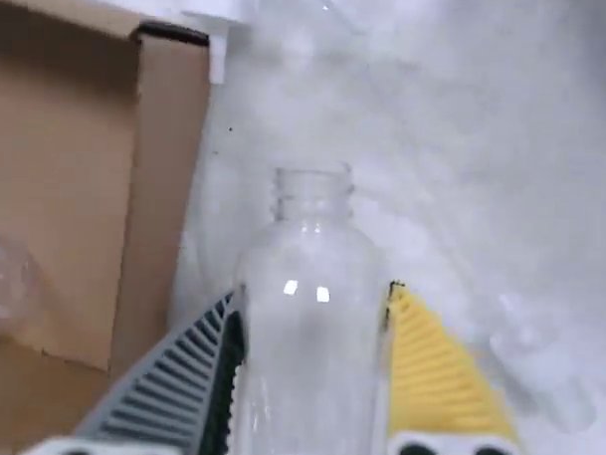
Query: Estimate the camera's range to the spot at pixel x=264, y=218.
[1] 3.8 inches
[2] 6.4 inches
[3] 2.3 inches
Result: [2] 6.4 inches
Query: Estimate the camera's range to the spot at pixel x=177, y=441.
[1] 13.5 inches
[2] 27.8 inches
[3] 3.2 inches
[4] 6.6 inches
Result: [3] 3.2 inches
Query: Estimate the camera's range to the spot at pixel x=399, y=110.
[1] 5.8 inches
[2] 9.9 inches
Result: [1] 5.8 inches
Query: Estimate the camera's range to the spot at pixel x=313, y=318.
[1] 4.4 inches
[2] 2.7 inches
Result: [1] 4.4 inches
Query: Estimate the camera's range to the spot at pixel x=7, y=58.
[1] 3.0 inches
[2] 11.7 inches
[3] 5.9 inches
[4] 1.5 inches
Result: [3] 5.9 inches
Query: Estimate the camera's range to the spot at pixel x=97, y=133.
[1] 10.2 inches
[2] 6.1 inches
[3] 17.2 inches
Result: [2] 6.1 inches
